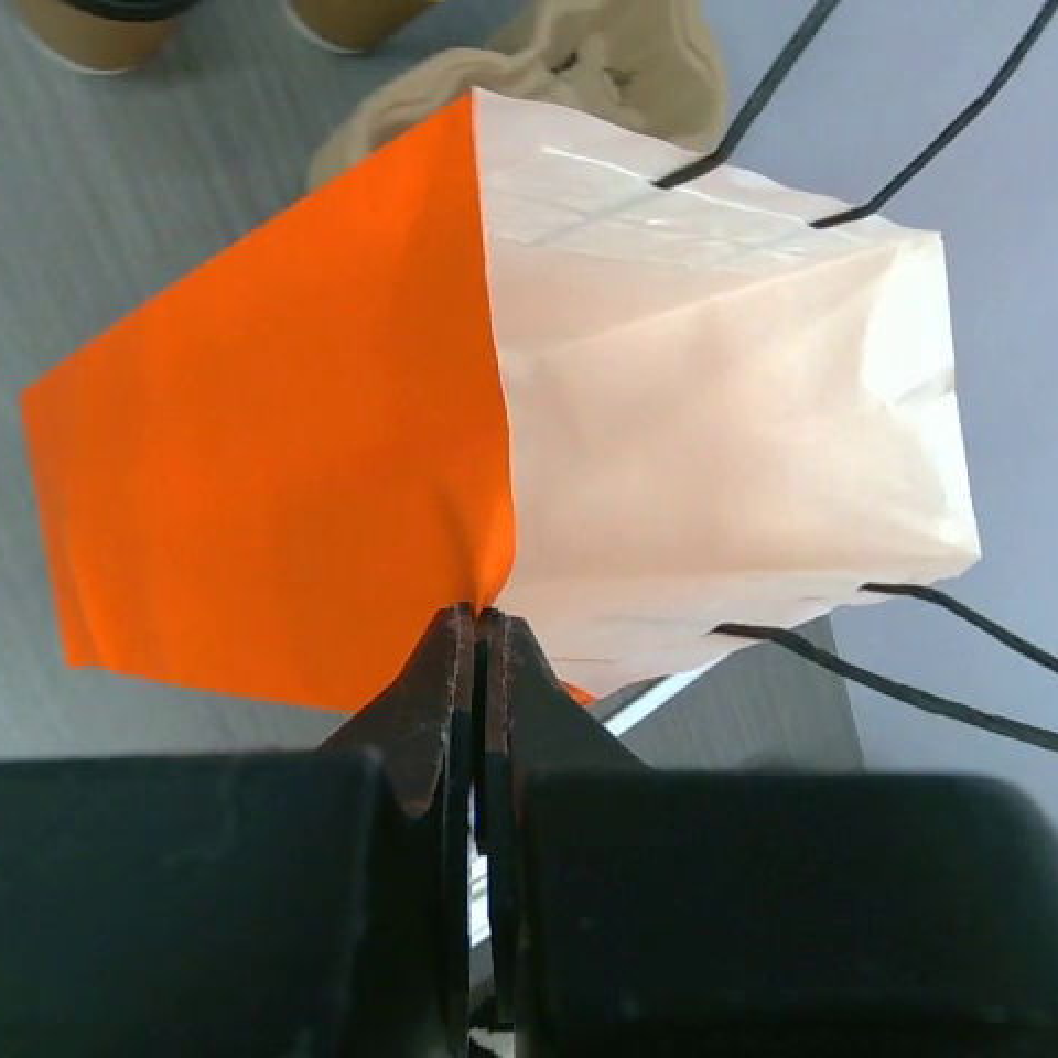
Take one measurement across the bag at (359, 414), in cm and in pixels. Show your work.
Physical span ≈ 33.6 cm
Edges: (32, 454), (950, 342)
Span in the image = √((950 - 32)² + (454 - 342)²) = 925 px
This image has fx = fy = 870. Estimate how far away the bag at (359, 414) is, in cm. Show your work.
Distance = focal length × physical span / span in the image = 870 × 33.6 / 925 = 31.6 cm
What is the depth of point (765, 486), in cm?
29.9
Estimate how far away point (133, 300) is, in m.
0.395
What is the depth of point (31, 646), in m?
0.380
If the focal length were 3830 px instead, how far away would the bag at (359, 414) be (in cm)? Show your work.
Distance = focal length × physical span / span in the image = 3830 × 33.6 / 925 = 139.1 cm
